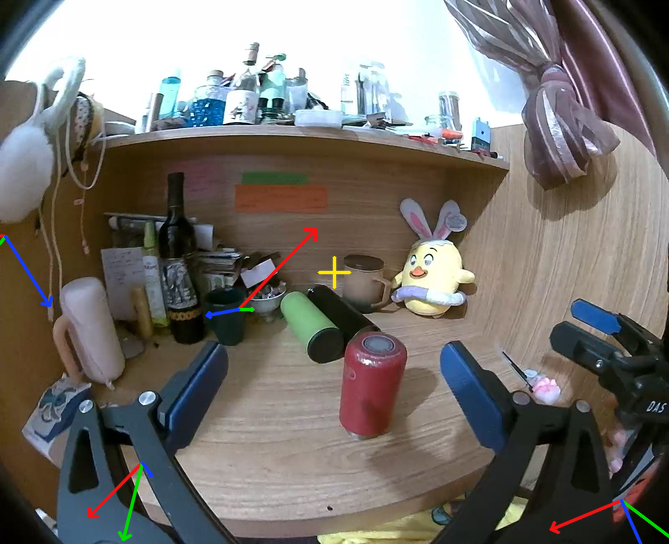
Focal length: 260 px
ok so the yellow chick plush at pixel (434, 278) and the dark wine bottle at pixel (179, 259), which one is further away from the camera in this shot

yellow chick plush

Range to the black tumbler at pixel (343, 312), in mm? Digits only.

462

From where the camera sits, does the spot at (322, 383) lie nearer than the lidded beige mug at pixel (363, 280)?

Yes.

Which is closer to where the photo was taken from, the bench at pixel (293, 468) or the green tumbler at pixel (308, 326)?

bench

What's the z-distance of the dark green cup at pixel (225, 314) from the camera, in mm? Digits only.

389

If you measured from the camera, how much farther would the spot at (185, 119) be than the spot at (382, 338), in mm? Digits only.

63

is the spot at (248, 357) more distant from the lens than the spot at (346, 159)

No.

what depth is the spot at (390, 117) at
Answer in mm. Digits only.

505

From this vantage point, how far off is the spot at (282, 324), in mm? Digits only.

511

